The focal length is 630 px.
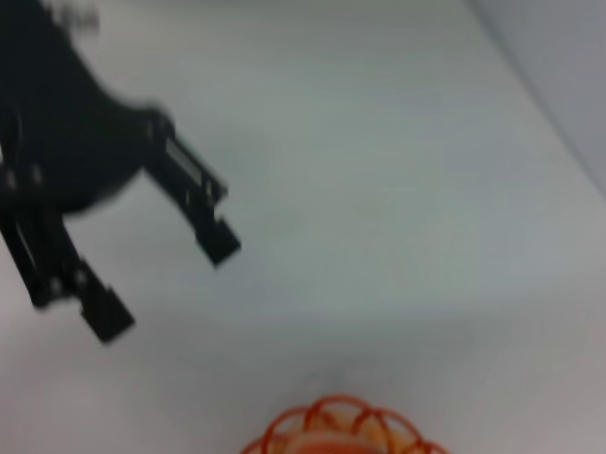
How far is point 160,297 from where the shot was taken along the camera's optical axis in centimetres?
38.7

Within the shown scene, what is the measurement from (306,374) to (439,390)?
0.077m

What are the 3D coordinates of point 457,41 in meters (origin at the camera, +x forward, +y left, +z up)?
(0.561, -0.138, 0.166)

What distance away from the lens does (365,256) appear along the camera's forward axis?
416 mm

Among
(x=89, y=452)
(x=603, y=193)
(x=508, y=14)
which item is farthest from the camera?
(x=508, y=14)

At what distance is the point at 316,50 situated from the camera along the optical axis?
0.540m

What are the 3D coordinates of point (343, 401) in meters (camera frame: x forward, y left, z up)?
(0.352, -0.023, -0.097)

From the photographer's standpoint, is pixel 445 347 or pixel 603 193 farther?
pixel 603 193

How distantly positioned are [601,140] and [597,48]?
2.49 inches

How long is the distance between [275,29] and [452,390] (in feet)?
1.134

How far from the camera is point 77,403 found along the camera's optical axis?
0.344 meters

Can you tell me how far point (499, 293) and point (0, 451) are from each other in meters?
0.299

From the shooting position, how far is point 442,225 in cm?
43.5

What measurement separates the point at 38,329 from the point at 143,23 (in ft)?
0.957

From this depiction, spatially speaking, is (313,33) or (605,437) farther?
(313,33)

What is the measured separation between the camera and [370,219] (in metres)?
0.434

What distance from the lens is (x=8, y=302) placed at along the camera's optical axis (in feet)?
1.244

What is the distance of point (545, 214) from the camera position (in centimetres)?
44.6

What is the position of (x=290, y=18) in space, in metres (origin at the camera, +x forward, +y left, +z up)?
(0.564, 0.011, 0.187)

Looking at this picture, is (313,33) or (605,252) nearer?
(605,252)

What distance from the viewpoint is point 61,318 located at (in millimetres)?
374

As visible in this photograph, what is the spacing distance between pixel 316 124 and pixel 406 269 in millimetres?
145

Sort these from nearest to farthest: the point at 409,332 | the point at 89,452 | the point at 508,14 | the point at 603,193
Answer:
the point at 89,452 < the point at 409,332 < the point at 603,193 < the point at 508,14
